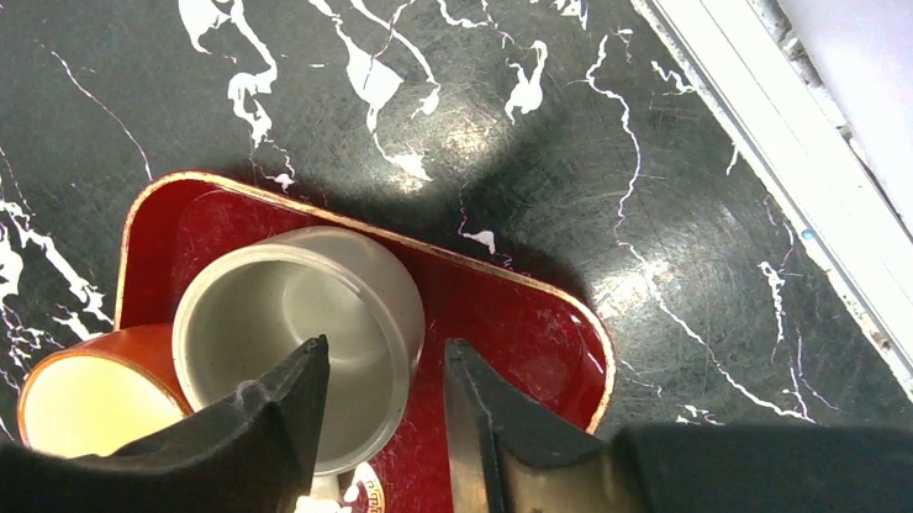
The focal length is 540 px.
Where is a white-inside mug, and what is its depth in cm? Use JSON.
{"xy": [258, 316], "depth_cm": 17.3}
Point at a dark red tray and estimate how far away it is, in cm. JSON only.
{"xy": [200, 215], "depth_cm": 19.2}
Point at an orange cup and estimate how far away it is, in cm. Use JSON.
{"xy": [103, 397], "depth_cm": 15.5}
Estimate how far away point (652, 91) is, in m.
0.16
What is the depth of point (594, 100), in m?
0.16
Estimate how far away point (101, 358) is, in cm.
15.1
